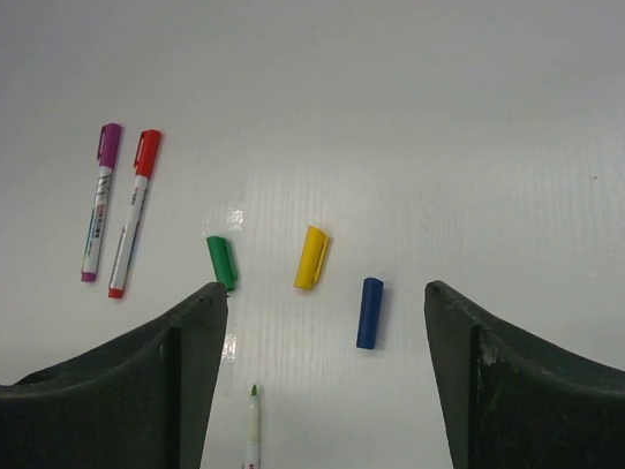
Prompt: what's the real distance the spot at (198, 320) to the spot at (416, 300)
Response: 17.5 cm.

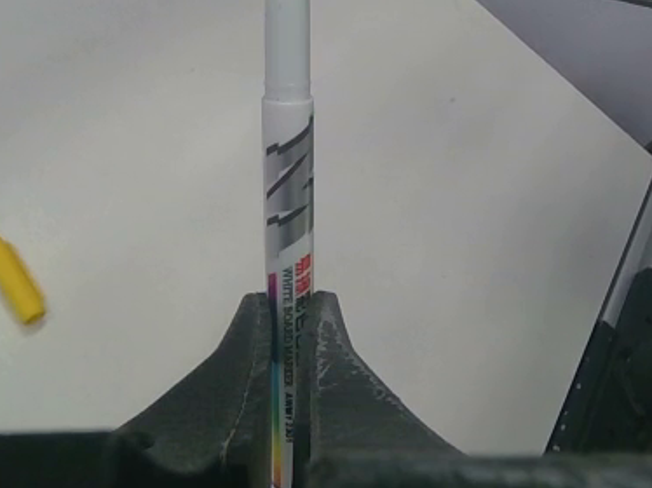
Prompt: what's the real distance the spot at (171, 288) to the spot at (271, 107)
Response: 22.4 cm.

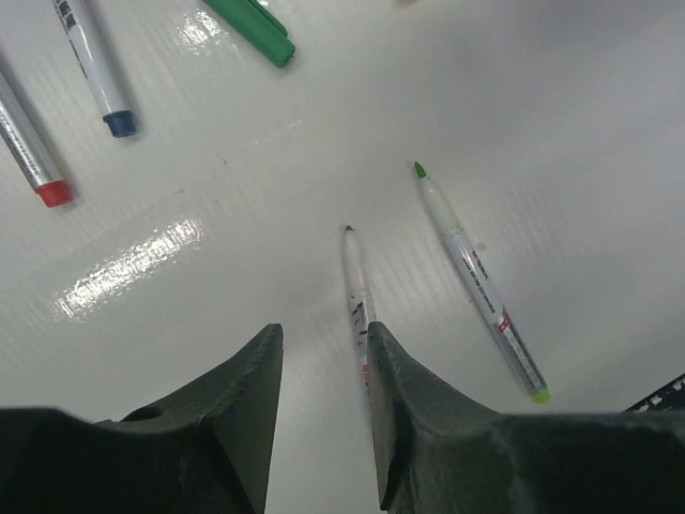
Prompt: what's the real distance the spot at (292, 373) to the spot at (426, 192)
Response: 10.2 cm.

